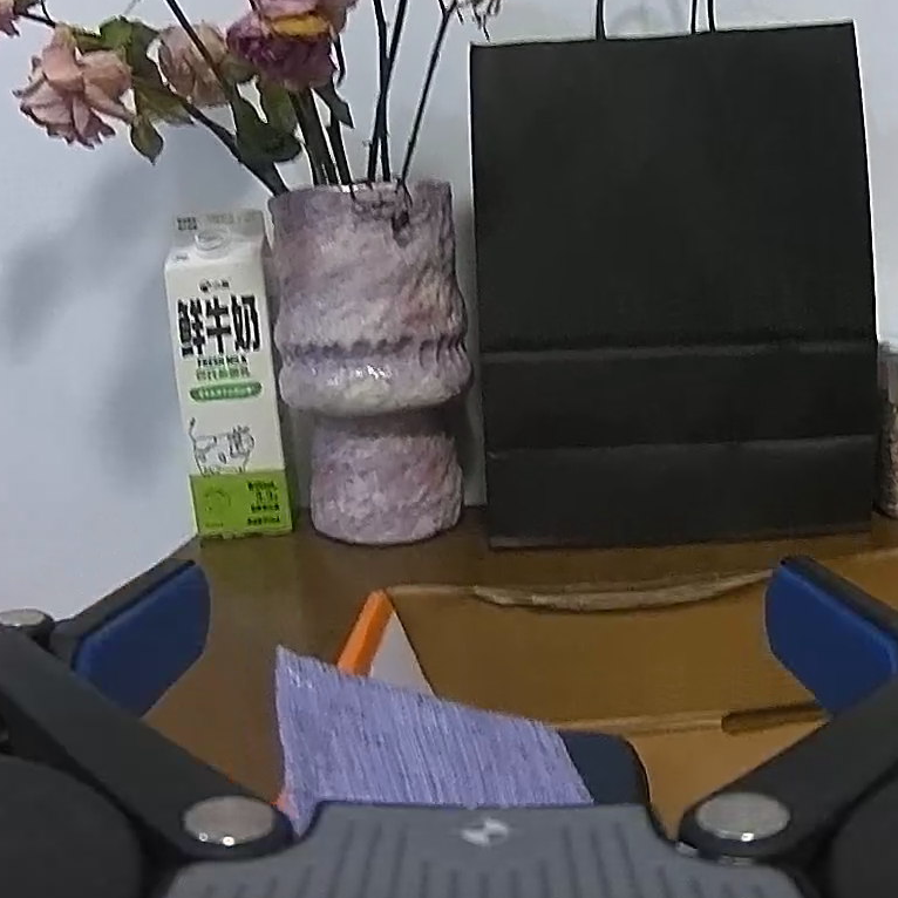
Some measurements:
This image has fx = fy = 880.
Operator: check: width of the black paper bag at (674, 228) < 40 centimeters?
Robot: Yes.
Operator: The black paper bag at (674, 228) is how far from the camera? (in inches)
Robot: 21.2 inches.
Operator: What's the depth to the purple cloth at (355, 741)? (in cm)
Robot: 22.2 centimeters.
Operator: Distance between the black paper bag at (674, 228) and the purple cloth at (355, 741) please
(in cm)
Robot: 39.7 centimeters.
